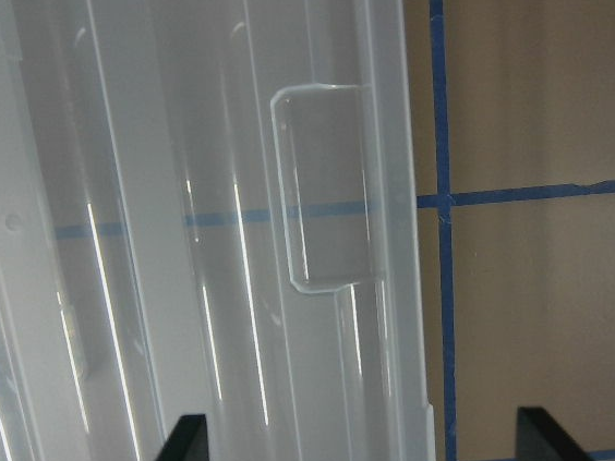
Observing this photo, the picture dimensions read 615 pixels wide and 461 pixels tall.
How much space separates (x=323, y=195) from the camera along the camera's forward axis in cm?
39.7

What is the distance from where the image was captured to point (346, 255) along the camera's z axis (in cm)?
40.5

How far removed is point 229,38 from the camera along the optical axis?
37.7 centimetres

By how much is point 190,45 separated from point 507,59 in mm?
235

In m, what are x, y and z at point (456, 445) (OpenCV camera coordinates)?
(0.129, 0.187, 0.434)

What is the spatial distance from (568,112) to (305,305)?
0.252m

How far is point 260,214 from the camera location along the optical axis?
40.1 centimetres

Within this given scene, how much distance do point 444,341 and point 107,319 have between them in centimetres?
27.8

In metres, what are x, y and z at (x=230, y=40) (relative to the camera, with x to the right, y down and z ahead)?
(-0.056, -0.140, 0.378)

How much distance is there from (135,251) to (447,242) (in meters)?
0.249

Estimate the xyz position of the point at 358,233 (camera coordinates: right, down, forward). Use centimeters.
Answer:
(4.0, 0.3, 40.2)

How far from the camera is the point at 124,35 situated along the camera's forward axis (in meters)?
0.379

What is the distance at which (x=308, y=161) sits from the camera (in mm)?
392

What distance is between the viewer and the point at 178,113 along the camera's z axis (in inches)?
15.28

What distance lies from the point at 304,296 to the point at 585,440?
27.6 centimetres

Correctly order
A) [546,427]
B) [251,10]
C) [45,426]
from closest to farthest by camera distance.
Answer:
1. [546,427]
2. [251,10]
3. [45,426]

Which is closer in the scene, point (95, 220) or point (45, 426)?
point (95, 220)

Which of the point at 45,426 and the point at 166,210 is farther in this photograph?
the point at 45,426

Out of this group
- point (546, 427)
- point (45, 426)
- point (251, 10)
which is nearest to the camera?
point (546, 427)

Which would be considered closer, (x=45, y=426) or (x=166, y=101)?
(x=166, y=101)

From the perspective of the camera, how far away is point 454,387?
424 mm

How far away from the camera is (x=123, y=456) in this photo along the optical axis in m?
0.443

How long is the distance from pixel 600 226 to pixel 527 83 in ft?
0.418
